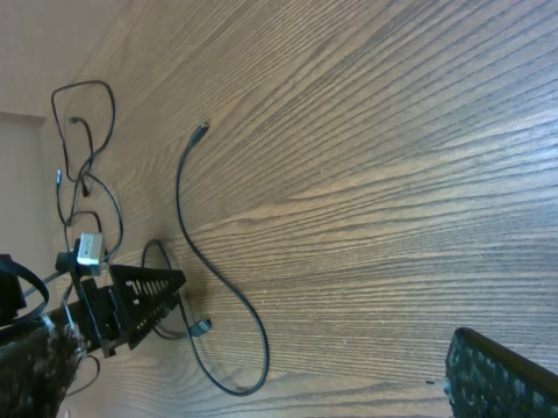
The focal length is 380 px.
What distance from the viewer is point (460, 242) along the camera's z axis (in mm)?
256

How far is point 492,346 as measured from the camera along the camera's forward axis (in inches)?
3.22

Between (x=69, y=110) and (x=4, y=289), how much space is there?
53.5 cm

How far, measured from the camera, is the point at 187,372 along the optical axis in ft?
1.596

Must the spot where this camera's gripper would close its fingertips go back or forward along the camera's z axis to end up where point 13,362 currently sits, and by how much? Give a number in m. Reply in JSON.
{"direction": "back", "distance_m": 0.024}

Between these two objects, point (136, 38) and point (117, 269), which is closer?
point (117, 269)

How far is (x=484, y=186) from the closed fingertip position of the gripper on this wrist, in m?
0.208

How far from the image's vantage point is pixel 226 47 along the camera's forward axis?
41.6 centimetres

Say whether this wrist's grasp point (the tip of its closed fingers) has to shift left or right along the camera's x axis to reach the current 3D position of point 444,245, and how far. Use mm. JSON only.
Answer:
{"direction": "right", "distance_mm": 118}

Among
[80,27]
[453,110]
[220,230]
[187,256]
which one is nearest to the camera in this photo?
[453,110]

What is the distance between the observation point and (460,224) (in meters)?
0.256

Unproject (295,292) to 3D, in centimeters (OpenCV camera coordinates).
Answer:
(1.6, 7.8, 35.7)

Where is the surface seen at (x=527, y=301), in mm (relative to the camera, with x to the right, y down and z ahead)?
(150, 56, 231)

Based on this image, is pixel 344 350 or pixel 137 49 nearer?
pixel 344 350

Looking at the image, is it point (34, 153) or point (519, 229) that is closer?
point (519, 229)

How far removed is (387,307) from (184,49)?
0.390 m

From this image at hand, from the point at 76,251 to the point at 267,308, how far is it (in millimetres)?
224

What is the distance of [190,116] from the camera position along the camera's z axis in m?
0.467

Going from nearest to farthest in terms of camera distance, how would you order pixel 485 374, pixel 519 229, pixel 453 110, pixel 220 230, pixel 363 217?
pixel 485 374, pixel 519 229, pixel 453 110, pixel 363 217, pixel 220 230

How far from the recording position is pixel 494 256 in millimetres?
243

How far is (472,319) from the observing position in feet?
0.829

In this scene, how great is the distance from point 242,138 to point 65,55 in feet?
1.610

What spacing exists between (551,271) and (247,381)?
1.008 feet

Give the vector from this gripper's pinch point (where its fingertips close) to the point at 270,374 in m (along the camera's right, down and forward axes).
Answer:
(-0.006, 0.134, 0.289)

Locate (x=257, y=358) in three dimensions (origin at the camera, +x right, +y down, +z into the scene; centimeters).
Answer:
(-2.3, 15.7, 39.5)

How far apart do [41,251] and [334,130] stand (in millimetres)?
851

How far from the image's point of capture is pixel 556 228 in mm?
221
